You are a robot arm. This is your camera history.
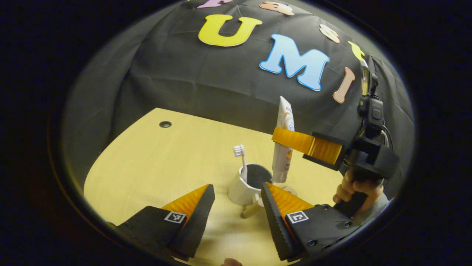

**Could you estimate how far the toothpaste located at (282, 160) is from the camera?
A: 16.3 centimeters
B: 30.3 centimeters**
A

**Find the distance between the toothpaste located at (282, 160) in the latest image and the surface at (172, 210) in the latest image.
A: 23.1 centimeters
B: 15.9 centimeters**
B

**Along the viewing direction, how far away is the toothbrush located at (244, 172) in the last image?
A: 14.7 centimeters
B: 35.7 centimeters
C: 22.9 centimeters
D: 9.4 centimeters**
C

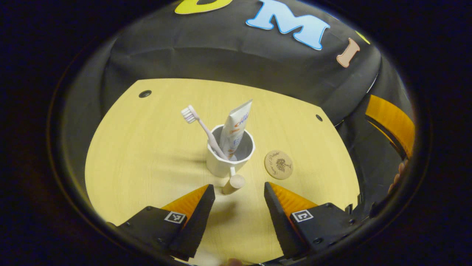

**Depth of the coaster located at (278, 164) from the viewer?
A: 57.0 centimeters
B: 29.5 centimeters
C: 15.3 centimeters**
B

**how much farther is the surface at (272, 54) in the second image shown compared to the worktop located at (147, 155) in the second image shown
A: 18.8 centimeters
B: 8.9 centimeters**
A

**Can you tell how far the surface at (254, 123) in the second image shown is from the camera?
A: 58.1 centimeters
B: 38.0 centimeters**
B

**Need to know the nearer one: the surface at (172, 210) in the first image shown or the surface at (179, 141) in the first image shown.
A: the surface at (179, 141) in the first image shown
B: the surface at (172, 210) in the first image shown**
B

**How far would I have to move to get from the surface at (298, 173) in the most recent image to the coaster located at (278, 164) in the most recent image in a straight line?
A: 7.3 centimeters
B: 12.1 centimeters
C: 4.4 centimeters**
A

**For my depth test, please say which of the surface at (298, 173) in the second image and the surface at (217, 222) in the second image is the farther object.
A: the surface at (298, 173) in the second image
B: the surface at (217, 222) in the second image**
A

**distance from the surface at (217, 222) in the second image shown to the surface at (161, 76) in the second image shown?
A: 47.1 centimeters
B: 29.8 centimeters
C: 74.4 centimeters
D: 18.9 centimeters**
C

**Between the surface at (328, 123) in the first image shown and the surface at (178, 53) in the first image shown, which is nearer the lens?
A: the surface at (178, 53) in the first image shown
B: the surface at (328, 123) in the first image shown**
A

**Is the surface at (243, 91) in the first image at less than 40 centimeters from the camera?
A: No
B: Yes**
A

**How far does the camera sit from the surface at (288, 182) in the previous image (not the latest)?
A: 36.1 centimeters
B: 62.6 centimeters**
A

